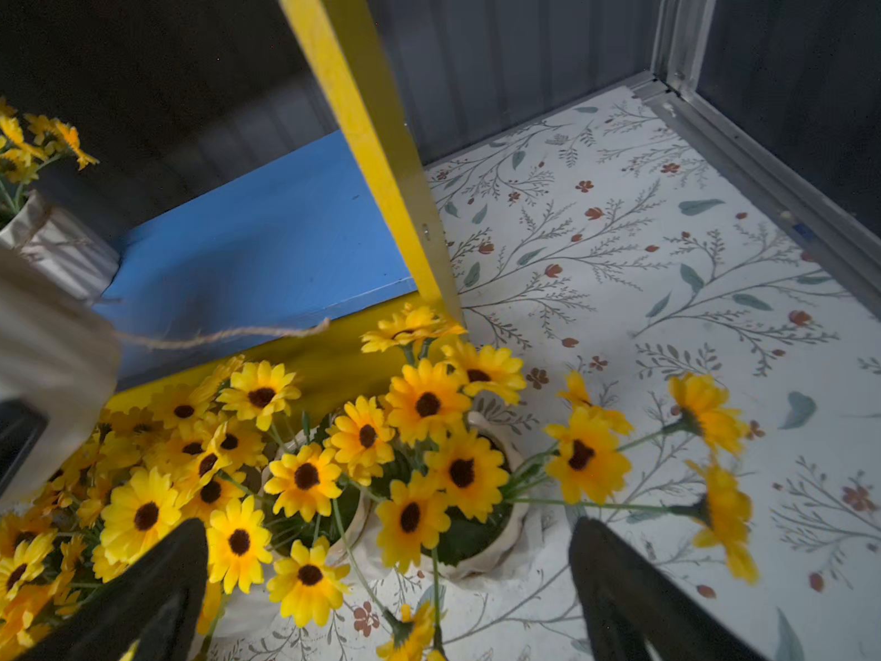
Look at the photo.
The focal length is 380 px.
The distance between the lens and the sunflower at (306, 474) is 19.2 centimeters.
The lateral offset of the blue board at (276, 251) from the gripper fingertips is 9.2 centimeters left.
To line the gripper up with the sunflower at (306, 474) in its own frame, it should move 4.7 centimeters left and 6.1 centimeters down.
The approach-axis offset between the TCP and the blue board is 21.4 centimeters.
